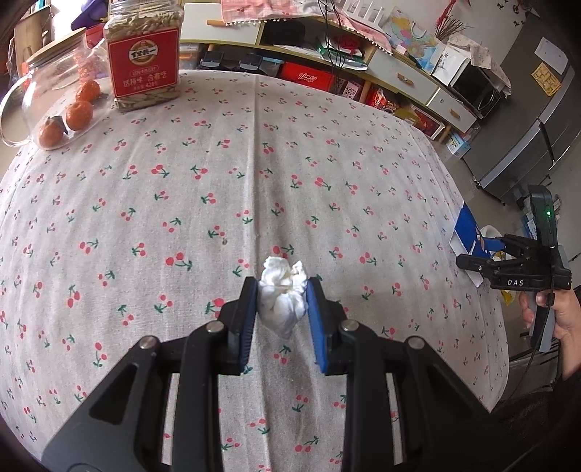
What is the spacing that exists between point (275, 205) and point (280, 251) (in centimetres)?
4.1

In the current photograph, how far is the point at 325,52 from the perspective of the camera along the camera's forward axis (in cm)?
78.9

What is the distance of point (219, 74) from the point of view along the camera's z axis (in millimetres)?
277

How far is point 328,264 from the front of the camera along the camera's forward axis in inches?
6.94

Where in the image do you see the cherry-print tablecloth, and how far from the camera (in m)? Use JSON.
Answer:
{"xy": [163, 203], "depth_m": 0.158}

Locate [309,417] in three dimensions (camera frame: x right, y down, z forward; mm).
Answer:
(19, 129, 111)

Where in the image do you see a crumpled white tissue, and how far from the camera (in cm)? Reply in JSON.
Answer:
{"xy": [280, 303], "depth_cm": 10.5}

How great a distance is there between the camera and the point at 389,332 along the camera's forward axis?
6.26 inches

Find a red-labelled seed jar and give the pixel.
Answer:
[143,55]

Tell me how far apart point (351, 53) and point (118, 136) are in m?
1.129

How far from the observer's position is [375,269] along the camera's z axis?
18.6 centimetres

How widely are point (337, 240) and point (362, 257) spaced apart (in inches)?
1.12

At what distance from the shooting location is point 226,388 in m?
0.109

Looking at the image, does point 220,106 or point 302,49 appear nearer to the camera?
point 220,106

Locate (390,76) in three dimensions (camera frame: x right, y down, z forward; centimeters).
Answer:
(57.9, -80.4, 88.1)

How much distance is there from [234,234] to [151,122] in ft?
0.549

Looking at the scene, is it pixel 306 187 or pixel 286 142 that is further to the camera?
pixel 286 142

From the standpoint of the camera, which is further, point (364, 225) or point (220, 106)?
point (220, 106)

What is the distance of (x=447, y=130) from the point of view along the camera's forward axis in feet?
3.835

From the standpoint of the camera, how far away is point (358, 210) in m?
0.216
